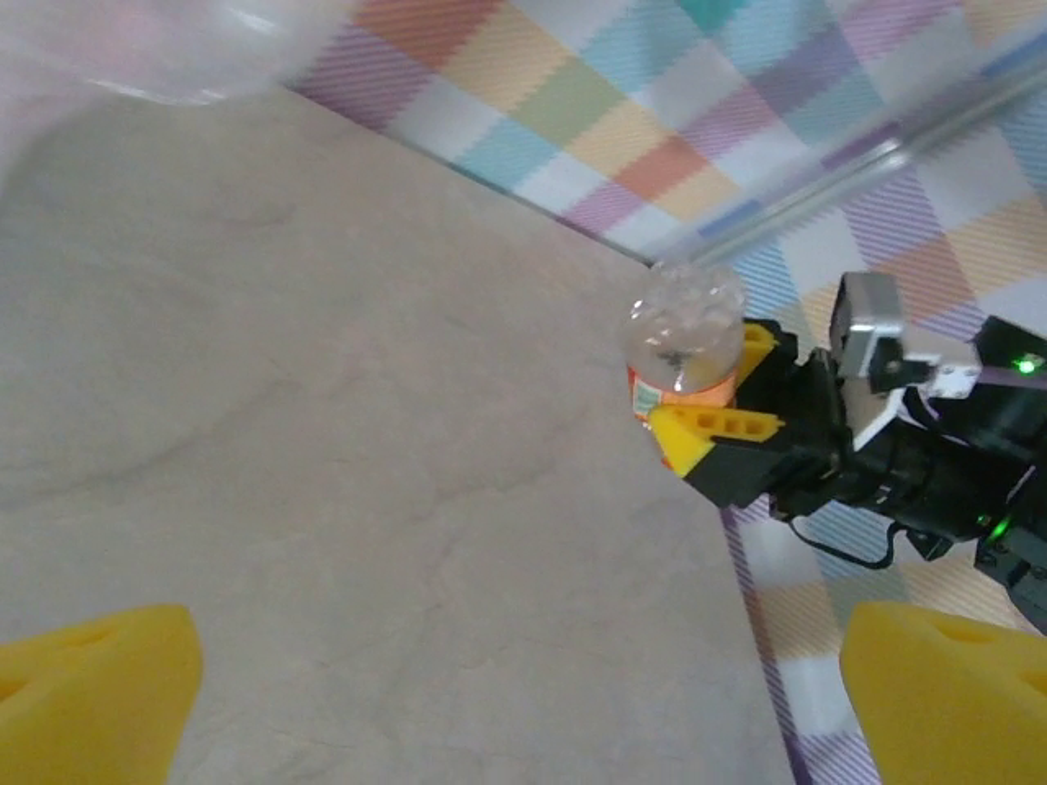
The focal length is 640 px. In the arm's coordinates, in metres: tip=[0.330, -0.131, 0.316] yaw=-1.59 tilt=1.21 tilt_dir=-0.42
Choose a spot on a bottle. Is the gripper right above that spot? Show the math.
Bottle: at (684, 327)
Spot straight below the gripper: (5, 759)
Gap right in the image ~ 0.155 m
Gap up in the image ~ 0.170 m
Image right, in the arm's axes = (cos(yaw), sin(yaw)) = (cos(-1.59), sin(-1.59)) = (-0.019, -1.000)
Image up, in the arm's axes = (-sin(yaw), cos(yaw)) = (1.000, -0.019)
Move = gap right * image right + gap up * image up = 0.155 * (-0.019, -1.000) + 0.170 * (1.000, -0.019) = (0.167, -0.158) m
Target = tip + move = (0.330, -0.131) + (0.167, -0.158) = (0.497, -0.289) m
Length of the move = sqrt(0.167**2 + (-0.158)**2) = 0.230 m
Lined up (within 0.02 m)? 0.230 >= 0.02, so no
